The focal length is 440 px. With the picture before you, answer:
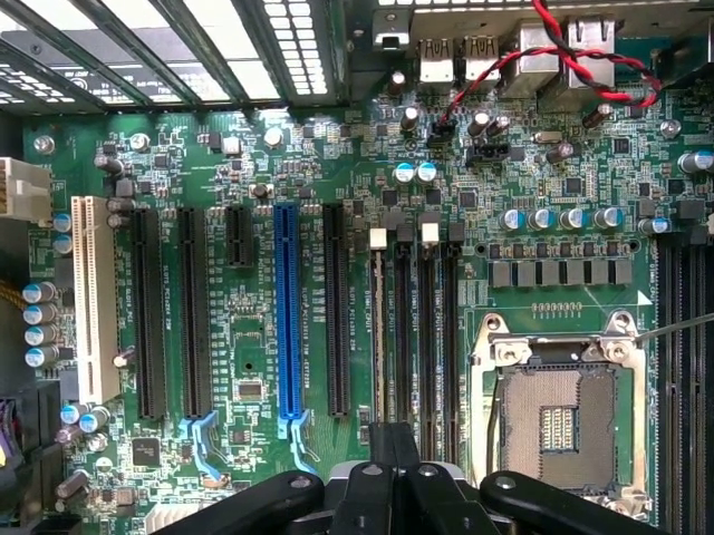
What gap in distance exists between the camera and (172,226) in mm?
192

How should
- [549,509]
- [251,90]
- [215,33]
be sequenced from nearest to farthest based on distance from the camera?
1. [549,509]
2. [215,33]
3. [251,90]

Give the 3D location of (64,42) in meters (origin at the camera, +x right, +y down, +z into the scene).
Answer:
(-0.089, -0.070, 0.132)

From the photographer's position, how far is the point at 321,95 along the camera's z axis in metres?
0.179

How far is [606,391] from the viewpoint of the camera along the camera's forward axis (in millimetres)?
189

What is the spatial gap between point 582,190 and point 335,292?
0.380 ft

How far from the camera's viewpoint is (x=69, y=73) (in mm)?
159

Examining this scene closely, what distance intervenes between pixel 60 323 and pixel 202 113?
0.112 m

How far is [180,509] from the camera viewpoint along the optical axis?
192mm

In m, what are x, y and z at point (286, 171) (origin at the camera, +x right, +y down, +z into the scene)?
(-0.030, -0.044, 0.191)

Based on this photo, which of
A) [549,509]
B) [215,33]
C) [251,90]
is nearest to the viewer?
[549,509]

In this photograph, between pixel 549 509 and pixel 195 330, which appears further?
pixel 195 330

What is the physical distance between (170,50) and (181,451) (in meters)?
0.162

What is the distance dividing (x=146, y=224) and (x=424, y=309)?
4.84 inches

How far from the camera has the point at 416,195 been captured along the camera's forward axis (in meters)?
0.189

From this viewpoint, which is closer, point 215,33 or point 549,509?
point 549,509

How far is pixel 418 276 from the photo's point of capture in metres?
0.189

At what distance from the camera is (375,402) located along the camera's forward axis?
0.628 ft

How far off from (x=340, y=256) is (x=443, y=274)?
45 mm

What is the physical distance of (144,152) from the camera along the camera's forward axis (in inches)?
7.48

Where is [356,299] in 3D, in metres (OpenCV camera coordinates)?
(0.000, 0.012, 0.191)

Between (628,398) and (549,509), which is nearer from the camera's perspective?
(549,509)
